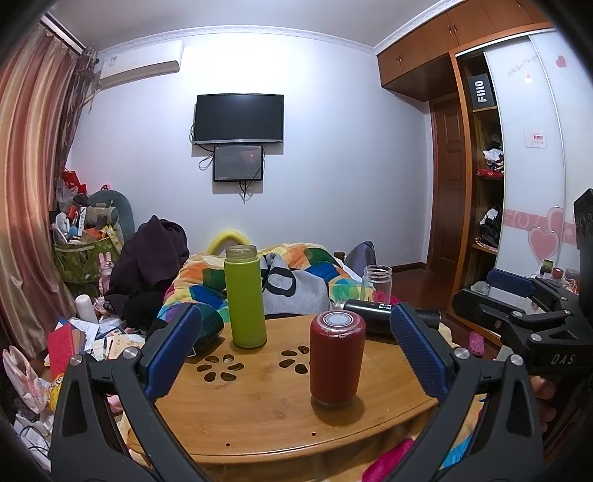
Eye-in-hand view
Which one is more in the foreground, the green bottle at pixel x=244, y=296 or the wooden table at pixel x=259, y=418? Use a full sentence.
Of the two, the green bottle at pixel x=244, y=296 and the wooden table at pixel x=259, y=418, the one nearest the camera is the wooden table.
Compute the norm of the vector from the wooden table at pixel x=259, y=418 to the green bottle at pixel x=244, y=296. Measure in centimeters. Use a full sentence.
Between the wooden table at pixel x=259, y=418 and the green bottle at pixel x=244, y=296, the distance is 19.7 cm.
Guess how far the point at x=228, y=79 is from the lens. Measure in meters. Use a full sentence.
The point at x=228, y=79 sits 1.569 m from the camera.
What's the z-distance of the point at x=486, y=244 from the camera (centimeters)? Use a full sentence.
Measured from the camera, the point at x=486, y=244 is 123.8 cm away.
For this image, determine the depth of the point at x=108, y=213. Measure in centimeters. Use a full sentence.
From where the picture was taken, the point at x=108, y=213 is about 134.5 cm away.
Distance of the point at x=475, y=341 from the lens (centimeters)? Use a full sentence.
Relative to the camera, the point at x=475, y=341 sits at a depth of 101.6 cm.
